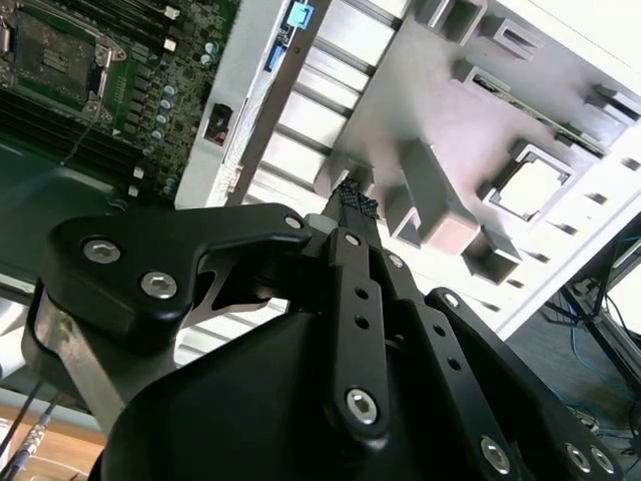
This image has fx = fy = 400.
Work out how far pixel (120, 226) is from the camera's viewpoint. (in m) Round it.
Somewhere near 0.08m.

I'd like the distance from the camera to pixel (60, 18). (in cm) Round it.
The depth is 30cm.

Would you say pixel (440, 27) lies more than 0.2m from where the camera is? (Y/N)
Y

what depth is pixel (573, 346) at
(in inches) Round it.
Approximately 64in.

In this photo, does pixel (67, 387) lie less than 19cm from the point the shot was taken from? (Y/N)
Y

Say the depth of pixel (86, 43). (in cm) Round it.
Roughly 31cm.

